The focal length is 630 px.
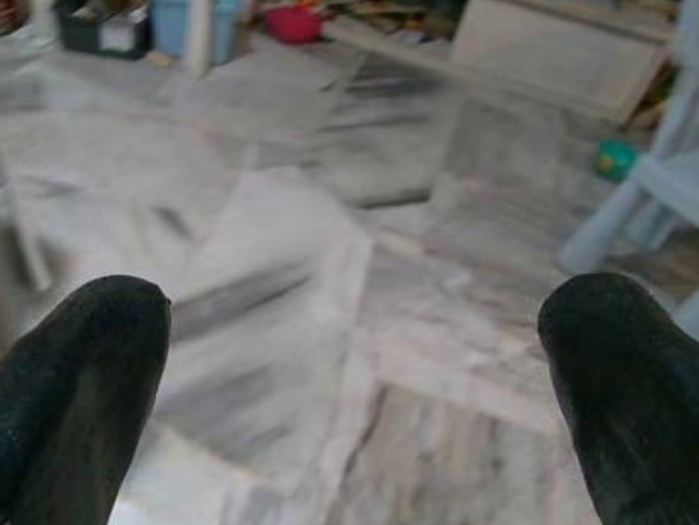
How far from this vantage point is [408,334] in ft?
3.705

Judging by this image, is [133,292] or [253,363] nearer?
[133,292]

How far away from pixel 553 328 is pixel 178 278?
104.6 centimetres

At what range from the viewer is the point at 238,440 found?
896 mm

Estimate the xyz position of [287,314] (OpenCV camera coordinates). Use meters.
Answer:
(-0.110, 0.092, 1.095)

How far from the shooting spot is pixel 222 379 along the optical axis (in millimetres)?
966

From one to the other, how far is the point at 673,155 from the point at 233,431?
96.1 centimetres

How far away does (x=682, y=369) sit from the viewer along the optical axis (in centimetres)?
7.5

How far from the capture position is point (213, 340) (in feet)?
3.324

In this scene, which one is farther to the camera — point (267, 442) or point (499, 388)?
point (499, 388)

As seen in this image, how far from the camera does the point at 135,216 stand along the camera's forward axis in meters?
1.183

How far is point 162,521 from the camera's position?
78.9 cm

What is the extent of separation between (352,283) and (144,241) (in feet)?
1.304

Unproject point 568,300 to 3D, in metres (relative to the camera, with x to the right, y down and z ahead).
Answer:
(0.035, 0.006, 0.102)

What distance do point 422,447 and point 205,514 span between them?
0.343 m

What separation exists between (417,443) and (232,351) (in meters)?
0.328

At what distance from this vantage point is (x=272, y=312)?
3.572ft

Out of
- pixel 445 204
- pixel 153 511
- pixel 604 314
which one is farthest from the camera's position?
pixel 445 204

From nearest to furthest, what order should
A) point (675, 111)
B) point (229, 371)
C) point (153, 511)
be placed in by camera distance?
point (153, 511) → point (229, 371) → point (675, 111)

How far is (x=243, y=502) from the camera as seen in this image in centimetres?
83.4

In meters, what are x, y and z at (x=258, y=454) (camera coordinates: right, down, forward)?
(-0.132, 0.279, 0.889)

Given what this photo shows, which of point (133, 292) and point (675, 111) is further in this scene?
point (675, 111)

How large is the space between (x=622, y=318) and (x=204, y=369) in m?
0.935
